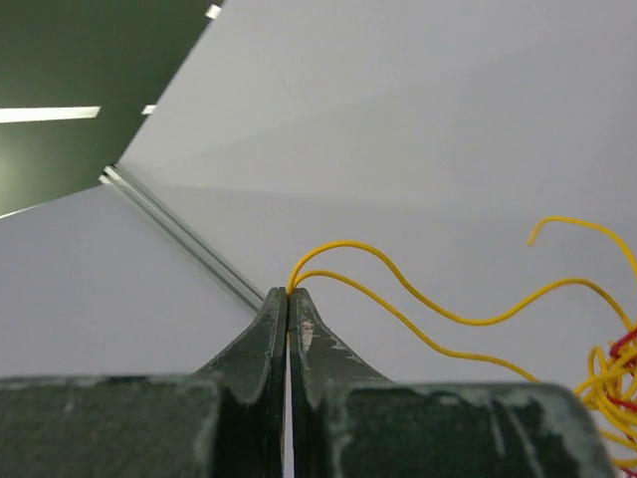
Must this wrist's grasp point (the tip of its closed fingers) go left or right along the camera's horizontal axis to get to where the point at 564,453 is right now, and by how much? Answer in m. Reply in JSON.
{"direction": "right", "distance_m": 0.027}

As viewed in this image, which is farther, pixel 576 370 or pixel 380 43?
pixel 576 370

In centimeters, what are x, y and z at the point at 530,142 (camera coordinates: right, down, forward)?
(28.3, -12.9, 58.8)

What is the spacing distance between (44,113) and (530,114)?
2271mm

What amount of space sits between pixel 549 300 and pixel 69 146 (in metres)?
2.505

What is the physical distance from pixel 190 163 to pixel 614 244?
2.064ft

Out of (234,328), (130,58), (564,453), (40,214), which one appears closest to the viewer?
(564,453)

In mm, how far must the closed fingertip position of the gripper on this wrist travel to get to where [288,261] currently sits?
550

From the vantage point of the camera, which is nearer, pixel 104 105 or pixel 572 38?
pixel 572 38

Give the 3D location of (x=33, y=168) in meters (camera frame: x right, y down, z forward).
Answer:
(-1.532, -0.377, 2.211)

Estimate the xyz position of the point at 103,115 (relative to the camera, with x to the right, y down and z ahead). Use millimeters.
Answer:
(-1251, -718, 2416)

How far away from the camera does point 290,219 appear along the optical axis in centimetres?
67.5

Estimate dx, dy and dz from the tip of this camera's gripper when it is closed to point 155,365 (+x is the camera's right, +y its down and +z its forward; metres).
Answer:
(-0.181, 0.130, 0.343)

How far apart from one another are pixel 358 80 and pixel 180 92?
269mm

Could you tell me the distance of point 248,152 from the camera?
2.146 feet

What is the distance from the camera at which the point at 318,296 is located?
72.4 cm

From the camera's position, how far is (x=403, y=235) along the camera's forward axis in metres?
0.655

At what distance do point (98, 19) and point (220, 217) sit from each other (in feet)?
6.197

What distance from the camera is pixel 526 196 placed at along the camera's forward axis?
0.611m

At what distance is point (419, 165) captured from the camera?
2.035ft

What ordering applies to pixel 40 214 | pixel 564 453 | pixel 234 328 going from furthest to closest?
1. pixel 234 328
2. pixel 40 214
3. pixel 564 453

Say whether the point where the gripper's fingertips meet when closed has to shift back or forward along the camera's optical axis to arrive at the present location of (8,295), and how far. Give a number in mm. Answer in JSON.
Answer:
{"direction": "forward", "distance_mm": 278}

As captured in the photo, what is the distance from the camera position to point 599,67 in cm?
54.8

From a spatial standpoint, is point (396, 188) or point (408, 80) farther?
point (396, 188)

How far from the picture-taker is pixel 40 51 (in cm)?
186.2

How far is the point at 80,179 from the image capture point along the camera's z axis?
8.476 feet

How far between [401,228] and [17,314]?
499mm
